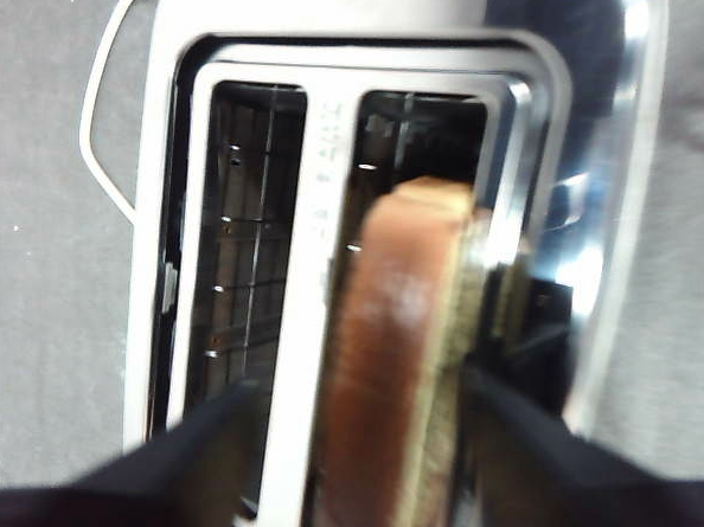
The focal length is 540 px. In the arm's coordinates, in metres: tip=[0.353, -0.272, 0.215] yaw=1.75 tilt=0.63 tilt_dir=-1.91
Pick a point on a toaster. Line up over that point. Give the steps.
Toaster: at (295, 102)
Where the gripper would land: (381, 372)
Error right in the image ≈ -0.042 m
Error up in the image ≈ 0.079 m
Image right, in the arm's axes = (cos(yaw), sin(yaw)) = (cos(1.75), sin(1.75)) = (-0.178, 0.984)
Image up, in the arm's axes = (-sin(yaw), cos(yaw)) = (-0.984, -0.178)
Move = error right × image right + error up × image up = -0.042 × (-0.178, 0.984) + 0.079 × (-0.984, -0.178) = (-0.070, -0.055) m
Target = tip + move = (0.353, -0.272) + (-0.070, -0.055) = (0.283, -0.327) m
Distance to move = √((-0.070)² + (-0.055)²) = 0.089 m
Lined up to begin with (within 0.02 m)? 0.089 ≥ 0.02, so no
